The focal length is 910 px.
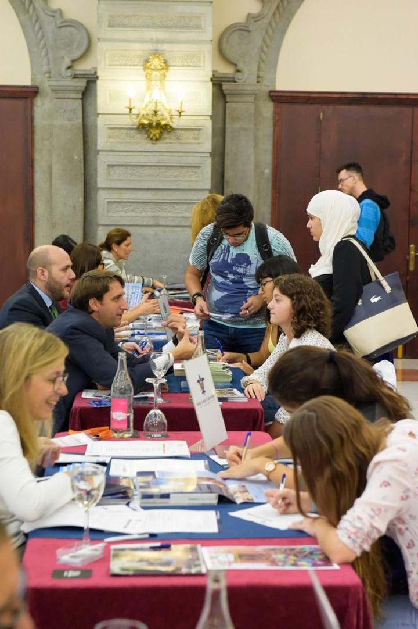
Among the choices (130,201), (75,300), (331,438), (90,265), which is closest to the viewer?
(331,438)

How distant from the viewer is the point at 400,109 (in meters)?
8.85

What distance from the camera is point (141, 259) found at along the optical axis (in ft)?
27.1

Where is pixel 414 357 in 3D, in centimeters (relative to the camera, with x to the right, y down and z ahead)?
(209, 43, 923)

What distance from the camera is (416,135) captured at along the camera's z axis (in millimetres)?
8898

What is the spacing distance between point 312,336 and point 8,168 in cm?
570

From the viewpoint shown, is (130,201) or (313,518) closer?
(313,518)

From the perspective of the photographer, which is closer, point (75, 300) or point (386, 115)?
point (75, 300)

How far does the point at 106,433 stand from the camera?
10.6 feet

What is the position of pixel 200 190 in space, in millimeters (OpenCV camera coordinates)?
(-81, -1112, 8203)

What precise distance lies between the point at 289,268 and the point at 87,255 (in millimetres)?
1686

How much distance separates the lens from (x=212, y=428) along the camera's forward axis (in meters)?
2.98

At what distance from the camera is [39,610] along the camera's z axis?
1885 millimetres

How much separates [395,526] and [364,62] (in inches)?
283

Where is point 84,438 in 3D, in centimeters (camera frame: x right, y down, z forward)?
(-43, 43, 312)

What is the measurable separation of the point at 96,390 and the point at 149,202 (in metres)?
4.44

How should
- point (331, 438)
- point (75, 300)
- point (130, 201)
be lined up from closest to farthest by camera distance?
point (331, 438) < point (75, 300) < point (130, 201)

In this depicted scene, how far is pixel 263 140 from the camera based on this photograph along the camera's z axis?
8.75 metres

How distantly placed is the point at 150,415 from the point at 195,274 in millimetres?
2672

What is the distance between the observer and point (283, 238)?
17.3 feet

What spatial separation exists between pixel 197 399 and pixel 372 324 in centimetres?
188

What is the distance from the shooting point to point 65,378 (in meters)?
2.58

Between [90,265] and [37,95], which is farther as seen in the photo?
[37,95]
